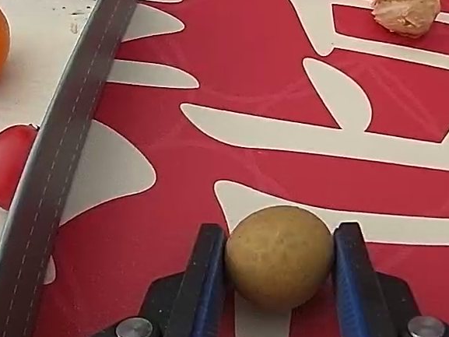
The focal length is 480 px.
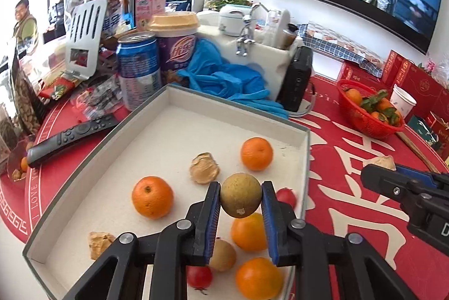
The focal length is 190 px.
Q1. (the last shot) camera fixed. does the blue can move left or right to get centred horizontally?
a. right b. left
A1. a. right

